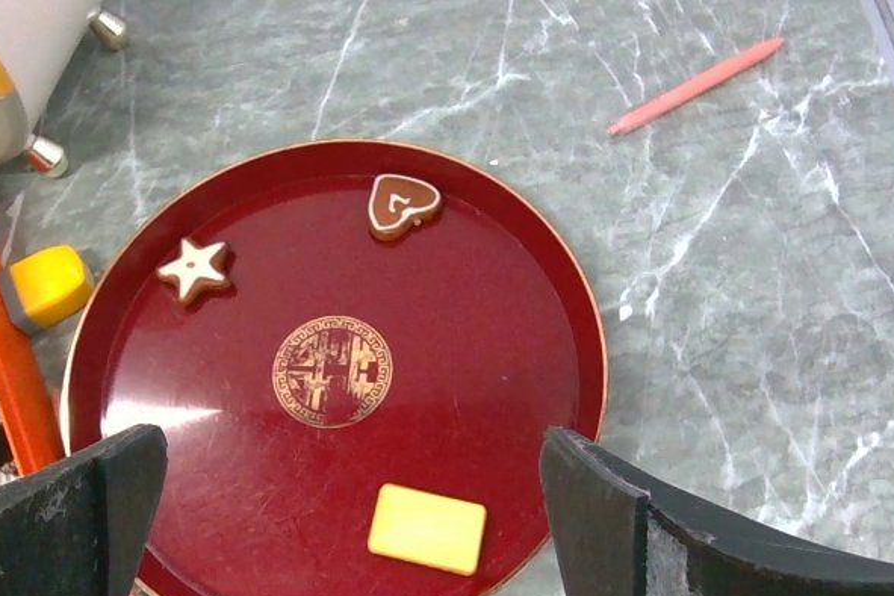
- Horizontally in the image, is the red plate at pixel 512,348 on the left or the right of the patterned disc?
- right
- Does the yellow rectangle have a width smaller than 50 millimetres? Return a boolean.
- true
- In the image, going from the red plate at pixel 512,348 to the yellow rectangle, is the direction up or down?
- down
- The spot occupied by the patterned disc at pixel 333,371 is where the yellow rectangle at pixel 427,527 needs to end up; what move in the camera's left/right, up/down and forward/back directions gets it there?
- left 51 millimetres, up 78 millimetres, forward 50 millimetres
